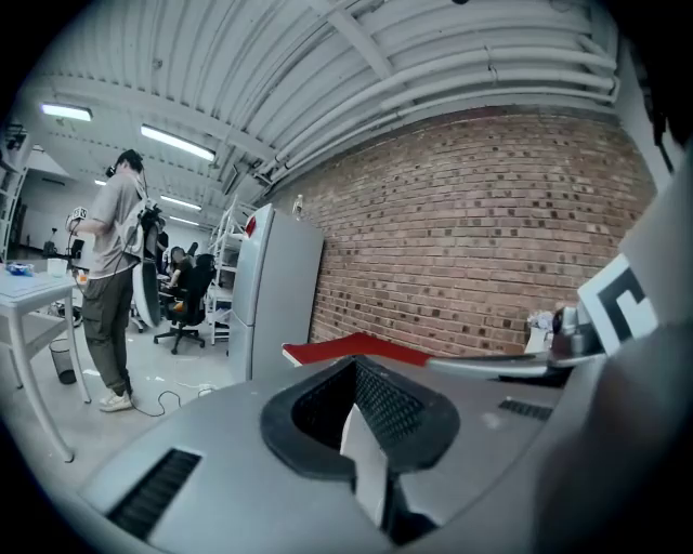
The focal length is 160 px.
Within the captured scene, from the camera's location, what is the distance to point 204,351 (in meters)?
1.476

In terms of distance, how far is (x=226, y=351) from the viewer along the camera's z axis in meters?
1.669

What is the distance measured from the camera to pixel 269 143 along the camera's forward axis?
74.53 inches

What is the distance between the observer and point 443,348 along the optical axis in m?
0.781

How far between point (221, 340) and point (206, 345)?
0.849 feet

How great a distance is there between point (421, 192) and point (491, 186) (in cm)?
43.9

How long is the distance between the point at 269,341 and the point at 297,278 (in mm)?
522

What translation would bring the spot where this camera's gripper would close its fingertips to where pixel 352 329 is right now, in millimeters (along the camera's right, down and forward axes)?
(22, 342, 1064)

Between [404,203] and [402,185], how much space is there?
166 mm

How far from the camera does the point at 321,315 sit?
4.601ft

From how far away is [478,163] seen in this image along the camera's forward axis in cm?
74.7

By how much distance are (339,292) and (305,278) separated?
297 mm

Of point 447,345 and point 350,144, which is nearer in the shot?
point 447,345

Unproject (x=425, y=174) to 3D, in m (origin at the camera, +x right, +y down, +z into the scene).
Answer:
(0.534, -0.710, 0.974)

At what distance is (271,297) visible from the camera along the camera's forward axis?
109.2cm

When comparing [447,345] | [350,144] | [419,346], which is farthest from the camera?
[350,144]

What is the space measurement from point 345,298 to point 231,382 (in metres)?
1.323

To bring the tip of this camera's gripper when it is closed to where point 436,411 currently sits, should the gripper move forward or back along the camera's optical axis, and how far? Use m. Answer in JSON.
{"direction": "back", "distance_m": 0.061}

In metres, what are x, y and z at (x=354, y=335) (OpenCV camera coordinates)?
(0.040, 0.390, 1.024)

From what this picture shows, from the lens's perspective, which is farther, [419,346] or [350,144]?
[350,144]

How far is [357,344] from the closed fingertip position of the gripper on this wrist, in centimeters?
82.2

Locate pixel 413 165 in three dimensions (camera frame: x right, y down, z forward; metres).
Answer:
(0.483, -0.832, 1.037)

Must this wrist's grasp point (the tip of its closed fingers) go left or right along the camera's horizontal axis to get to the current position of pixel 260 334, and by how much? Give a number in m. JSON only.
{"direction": "left", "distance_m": 0.629}

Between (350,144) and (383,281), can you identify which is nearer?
(383,281)

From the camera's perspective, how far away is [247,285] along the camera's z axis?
1.039m

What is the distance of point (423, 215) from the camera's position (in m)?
0.955

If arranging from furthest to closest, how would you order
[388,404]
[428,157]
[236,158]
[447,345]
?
[236,158] → [428,157] → [447,345] → [388,404]
